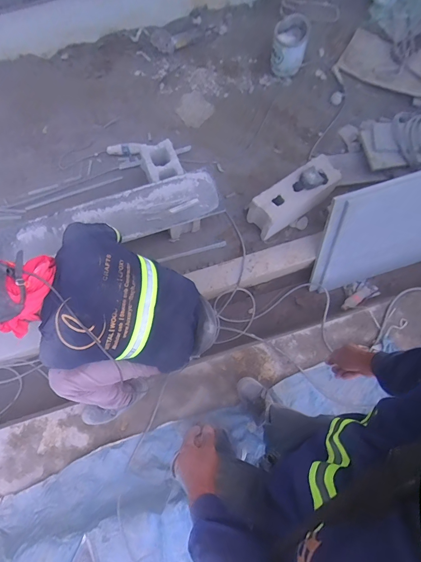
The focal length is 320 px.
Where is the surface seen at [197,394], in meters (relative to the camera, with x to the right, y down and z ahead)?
(-0.060, 0.503, 1.367)

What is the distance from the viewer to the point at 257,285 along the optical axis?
5.343 feet

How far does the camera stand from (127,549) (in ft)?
3.600

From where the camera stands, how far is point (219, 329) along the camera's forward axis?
1562 millimetres

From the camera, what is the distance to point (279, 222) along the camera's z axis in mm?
1532

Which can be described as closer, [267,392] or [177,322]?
[177,322]

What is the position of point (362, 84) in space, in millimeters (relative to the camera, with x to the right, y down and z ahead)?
(822, -1055, 1902)

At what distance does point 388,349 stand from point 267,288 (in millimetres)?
618

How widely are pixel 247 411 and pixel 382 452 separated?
117.8 cm

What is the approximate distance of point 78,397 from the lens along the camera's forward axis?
97.0cm

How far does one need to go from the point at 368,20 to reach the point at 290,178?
4.190 ft

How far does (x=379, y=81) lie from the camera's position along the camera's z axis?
6.289 ft

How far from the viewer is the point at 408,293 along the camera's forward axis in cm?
159.0

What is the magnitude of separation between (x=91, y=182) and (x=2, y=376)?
103.0 centimetres

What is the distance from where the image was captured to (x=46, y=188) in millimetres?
1577

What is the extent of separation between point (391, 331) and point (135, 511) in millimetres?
1361

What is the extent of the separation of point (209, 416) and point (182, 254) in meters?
0.726

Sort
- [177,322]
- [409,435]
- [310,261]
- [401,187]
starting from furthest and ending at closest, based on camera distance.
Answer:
[310,261] > [401,187] > [177,322] > [409,435]

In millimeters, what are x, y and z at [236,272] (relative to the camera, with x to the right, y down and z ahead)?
(113, -35, 1470)

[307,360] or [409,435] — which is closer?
[409,435]

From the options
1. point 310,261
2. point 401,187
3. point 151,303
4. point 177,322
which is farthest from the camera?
point 310,261

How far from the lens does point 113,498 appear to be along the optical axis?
3.903 feet

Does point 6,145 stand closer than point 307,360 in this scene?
No
